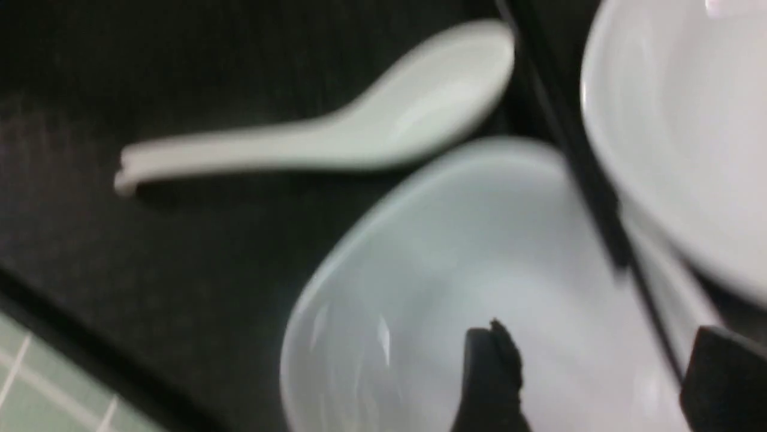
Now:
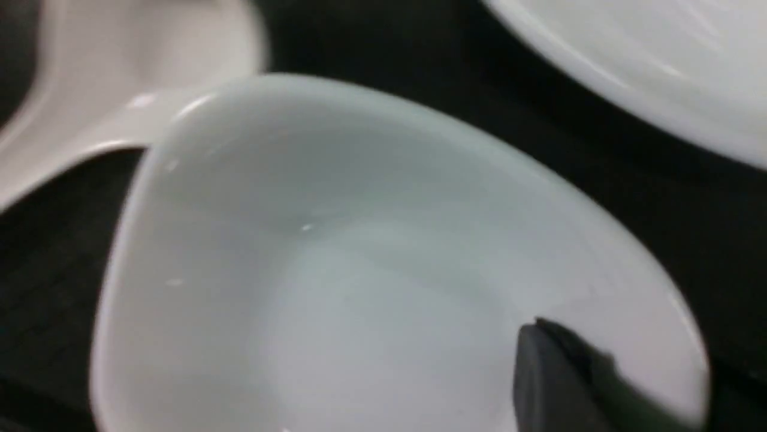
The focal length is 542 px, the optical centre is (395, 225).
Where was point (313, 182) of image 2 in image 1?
[462, 227]
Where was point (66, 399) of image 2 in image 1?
[197, 360]
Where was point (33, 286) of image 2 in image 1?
[209, 267]
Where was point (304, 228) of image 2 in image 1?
[444, 256]
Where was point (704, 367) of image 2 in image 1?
on the gripper
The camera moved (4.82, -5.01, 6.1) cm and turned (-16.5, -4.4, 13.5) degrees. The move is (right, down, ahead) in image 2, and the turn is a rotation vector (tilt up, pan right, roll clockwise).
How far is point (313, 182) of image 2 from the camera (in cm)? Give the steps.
Match in image 1: (462, 227)
Lens distortion: small
Corrected for the turn = (462, 227) rotated by (16.5, 4.4, -13.5) degrees = (488, 45)
Disparity in x = 488 − 313 = 175 px
Pixels from centre = 488 − 395 = 93 px
Depth = (focal length × move right − pixels from centre × move ahead) ÷ disparity = (542 × 4.82 − 93 × 6.1) ÷ 175 = (2612.44 − 567.3) ÷ 175 = 2045.14 ÷ 175 = 11.7 cm
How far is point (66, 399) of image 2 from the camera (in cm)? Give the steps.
Match in image 1: (197, 360)
Lens distortion: small
Corrected for the turn = (197, 360) rotated by (16.5, 4.4, -13.5) degrees = (266, 236)
Disparity in x = 266 − 66 = 200 px
Pixels from centre = 266 − 395 = -129 px
Depth = (focal length × move right − pixels from centre × move ahead) ÷ disparity = (542 × 4.82 − (-129) × 6.1) ÷ 200 = (2612.44 − (-786.9)) ÷ 200 = 3399.34 ÷ 200 = 17.0 cm
